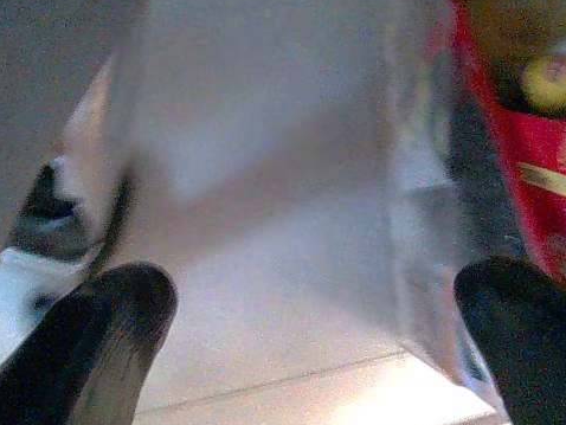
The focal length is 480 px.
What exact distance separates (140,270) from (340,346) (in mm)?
541

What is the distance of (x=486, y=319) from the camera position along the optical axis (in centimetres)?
8.9

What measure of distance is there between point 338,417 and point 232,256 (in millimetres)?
246

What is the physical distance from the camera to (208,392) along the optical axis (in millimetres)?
567

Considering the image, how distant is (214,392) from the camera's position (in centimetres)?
56.8

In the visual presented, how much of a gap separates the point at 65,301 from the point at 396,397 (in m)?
0.611

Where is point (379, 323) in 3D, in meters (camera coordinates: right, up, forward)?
(0.121, -0.141, 0.605)

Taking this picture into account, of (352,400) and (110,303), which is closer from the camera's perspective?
(110,303)

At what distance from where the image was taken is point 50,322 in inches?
2.61

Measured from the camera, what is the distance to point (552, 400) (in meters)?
0.076

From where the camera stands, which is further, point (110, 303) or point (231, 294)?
point (231, 294)

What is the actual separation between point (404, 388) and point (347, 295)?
0.144 meters

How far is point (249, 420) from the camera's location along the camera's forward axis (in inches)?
22.52

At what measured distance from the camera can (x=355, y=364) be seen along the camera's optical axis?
23.75 inches

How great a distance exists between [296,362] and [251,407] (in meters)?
0.077

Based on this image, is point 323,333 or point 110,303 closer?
point 110,303

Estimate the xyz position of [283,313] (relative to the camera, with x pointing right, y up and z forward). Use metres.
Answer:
(0.000, -0.125, 0.589)

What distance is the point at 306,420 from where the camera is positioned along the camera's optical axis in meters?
0.588

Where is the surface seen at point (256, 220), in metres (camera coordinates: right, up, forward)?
(-0.033, -0.010, 0.587)

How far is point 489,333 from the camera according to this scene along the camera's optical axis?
8.9 cm

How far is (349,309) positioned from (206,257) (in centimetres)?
19.1
